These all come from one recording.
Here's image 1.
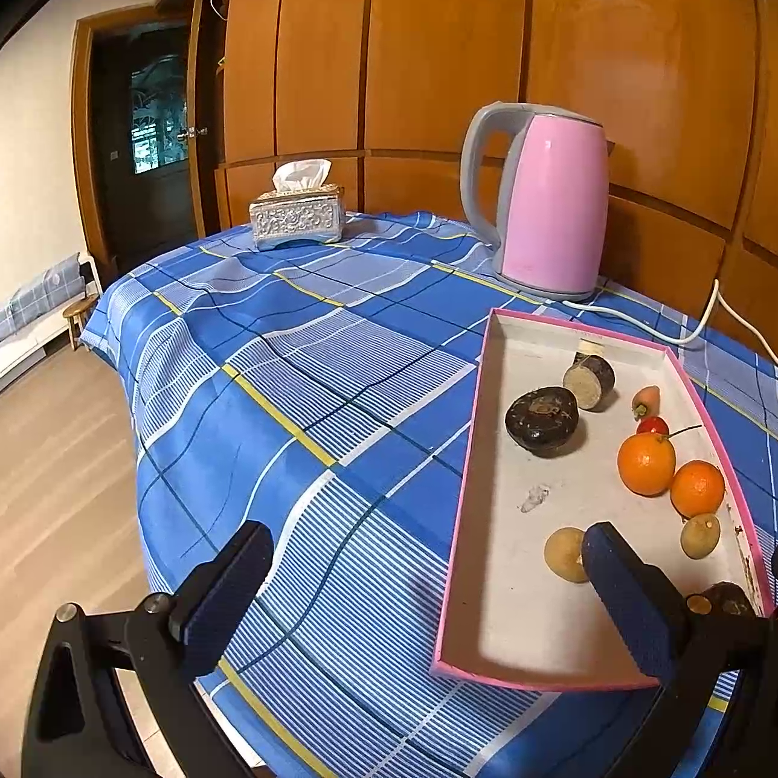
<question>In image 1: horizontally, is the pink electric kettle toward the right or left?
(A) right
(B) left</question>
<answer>(A) right</answer>
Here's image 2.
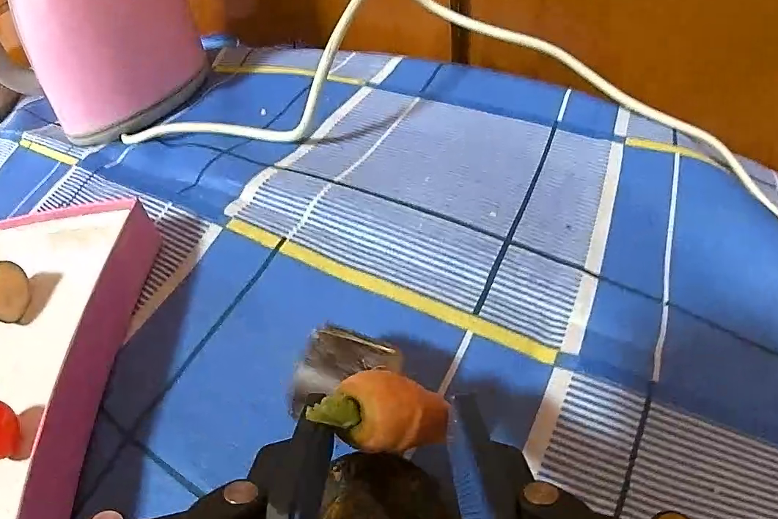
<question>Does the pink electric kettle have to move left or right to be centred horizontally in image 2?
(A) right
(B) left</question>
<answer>(A) right</answer>
